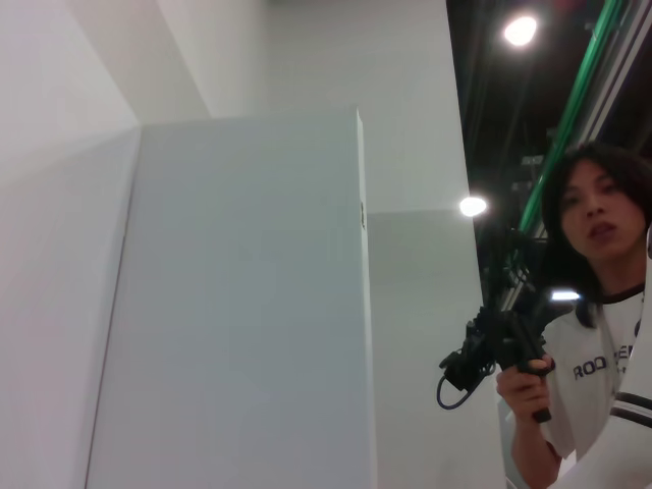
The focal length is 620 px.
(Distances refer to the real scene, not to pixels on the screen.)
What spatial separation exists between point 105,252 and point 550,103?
3.855 m

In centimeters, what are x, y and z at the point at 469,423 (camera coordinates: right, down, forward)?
(41.2, 48.5, 171.8)

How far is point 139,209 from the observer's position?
3.207ft

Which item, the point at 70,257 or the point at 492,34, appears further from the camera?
the point at 492,34

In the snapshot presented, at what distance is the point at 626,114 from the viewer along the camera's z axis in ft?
11.154

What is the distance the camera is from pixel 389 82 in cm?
225.2

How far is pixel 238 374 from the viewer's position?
0.845 m

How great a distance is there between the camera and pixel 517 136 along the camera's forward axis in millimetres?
4501

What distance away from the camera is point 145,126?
1.056 meters

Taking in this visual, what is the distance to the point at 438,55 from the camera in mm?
2296

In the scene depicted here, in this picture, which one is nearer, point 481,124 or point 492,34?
point 492,34

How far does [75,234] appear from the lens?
81.8cm

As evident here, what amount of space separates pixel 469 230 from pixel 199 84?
97.9 centimetres

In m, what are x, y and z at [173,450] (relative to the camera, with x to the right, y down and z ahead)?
(-0.189, 0.265, 0.812)

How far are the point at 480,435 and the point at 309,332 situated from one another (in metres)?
1.031

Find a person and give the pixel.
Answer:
(586, 337)

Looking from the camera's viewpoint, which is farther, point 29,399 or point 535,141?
point 535,141

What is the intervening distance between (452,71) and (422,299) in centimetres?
88.5
